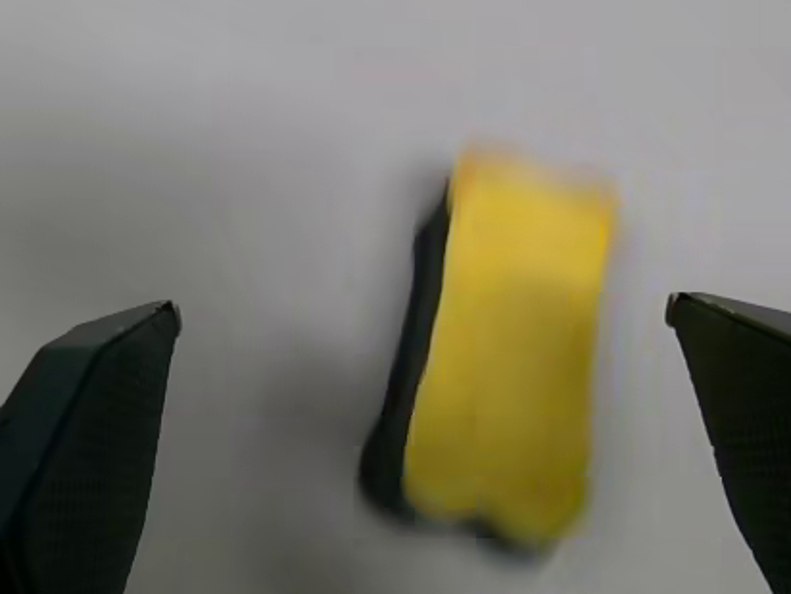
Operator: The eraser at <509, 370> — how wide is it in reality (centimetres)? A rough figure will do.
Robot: 4
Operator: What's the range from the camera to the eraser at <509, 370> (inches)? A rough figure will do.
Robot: 6
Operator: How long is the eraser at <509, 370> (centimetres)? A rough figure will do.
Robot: 8
